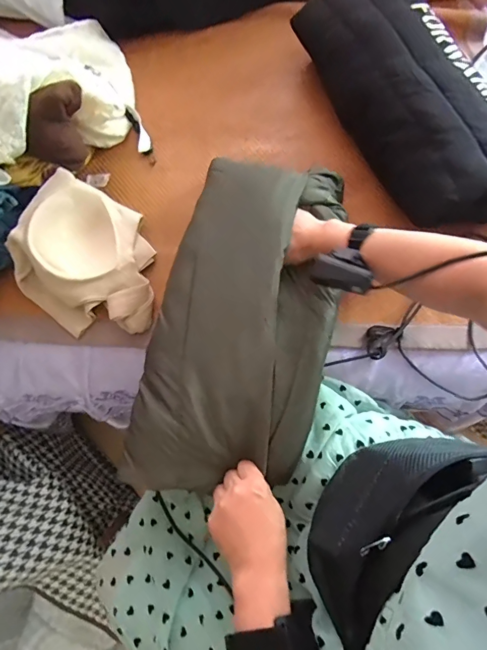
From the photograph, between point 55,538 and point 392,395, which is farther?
point 55,538

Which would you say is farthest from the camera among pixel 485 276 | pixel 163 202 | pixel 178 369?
pixel 163 202

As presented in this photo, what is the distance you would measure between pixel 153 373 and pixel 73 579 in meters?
0.500

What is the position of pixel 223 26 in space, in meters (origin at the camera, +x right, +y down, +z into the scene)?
(-0.039, -0.564, 0.760)

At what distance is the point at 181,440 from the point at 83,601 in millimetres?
510

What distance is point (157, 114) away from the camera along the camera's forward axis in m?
0.718

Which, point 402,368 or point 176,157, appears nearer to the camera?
point 402,368

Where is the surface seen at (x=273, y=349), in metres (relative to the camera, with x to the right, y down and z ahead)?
(0.036, 0.030, 0.485)

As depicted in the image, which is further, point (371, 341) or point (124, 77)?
point (124, 77)

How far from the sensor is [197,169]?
2.266ft

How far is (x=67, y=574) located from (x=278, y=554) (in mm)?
528

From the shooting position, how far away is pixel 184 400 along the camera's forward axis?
48.5cm

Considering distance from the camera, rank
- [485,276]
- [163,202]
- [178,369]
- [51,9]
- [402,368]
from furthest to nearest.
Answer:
1. [51,9]
2. [163,202]
3. [402,368]
4. [178,369]
5. [485,276]

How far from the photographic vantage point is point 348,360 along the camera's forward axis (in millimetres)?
595

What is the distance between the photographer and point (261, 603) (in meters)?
0.379

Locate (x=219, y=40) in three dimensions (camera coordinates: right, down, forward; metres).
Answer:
(-0.045, -0.534, 0.755)

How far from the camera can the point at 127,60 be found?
76.9cm

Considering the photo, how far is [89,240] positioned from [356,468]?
0.489 metres

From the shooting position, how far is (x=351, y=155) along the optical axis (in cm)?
69.8

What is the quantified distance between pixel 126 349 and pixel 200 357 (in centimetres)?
17.8

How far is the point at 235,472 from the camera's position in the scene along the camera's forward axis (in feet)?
1.570

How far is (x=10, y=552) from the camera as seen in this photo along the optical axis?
65.0 cm

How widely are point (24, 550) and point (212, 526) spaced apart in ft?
1.403
